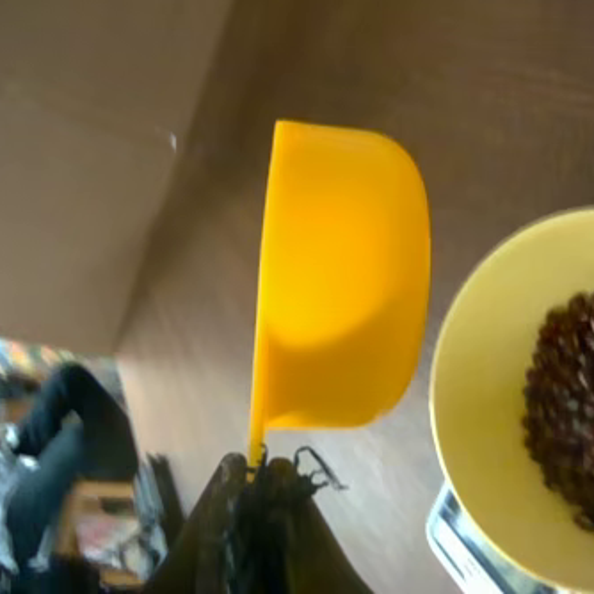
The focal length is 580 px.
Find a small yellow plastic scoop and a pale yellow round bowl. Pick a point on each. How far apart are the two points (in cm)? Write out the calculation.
Small yellow plastic scoop: at (345, 239), depth ≈ 9.8 cm
Pale yellow round bowl: at (555, 262), depth ≈ 21.7 cm
Offset across the image ≈ 9.7 cm
Depth offset = 21.7 - 9.8 = 11.9 cm
Distance = √(offset across the image² + depth offset²) = √(9.7² + 11.9²) = 15.4 cm
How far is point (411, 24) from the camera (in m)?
0.445
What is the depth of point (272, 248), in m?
0.096
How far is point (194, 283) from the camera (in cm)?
73.3
